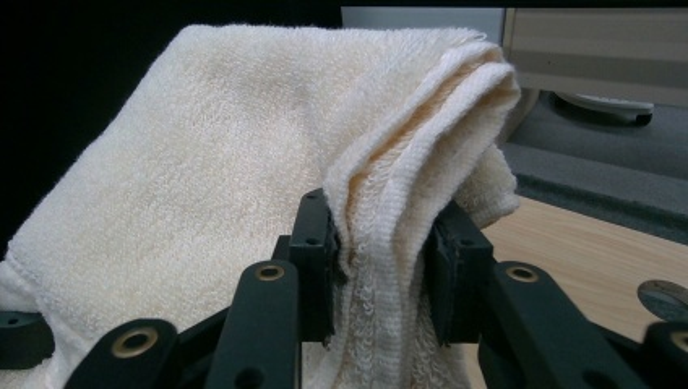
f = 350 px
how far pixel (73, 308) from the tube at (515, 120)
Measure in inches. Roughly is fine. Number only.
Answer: tube not found
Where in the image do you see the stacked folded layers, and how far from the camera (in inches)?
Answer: (382, 243), 3 in
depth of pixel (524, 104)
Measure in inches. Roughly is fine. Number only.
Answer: 64
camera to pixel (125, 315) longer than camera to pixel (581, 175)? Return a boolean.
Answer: false
